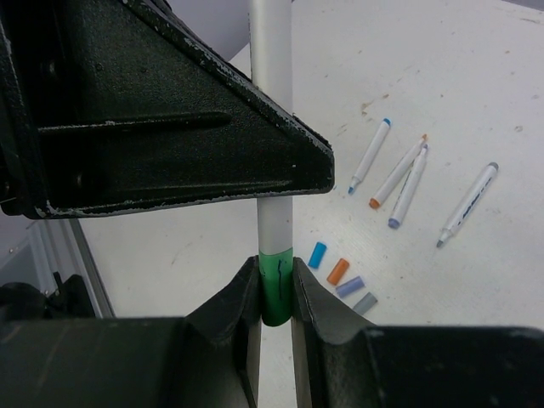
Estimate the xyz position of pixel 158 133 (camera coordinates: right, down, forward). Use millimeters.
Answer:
(-34, -22, 94)

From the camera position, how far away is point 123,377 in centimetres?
3.0

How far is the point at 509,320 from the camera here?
303 mm

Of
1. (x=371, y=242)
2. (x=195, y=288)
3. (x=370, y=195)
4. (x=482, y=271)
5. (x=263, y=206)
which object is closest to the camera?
(x=263, y=206)

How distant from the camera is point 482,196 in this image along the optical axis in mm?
356

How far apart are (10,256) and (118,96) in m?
0.723

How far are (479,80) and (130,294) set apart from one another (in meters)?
0.554

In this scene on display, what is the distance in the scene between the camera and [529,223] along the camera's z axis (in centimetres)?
32.9

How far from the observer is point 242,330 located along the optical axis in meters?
0.073

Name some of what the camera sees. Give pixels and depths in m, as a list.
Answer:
- green-capped pen [275,285]: 0.120 m

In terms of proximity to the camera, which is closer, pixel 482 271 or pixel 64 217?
pixel 64 217

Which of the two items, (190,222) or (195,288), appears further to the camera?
(190,222)

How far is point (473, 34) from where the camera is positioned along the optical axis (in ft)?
1.461

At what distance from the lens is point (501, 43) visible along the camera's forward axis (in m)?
0.424

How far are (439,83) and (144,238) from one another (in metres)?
0.478

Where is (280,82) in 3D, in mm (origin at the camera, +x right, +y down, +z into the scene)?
(0, -38, 98)

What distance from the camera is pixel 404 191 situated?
0.385 m
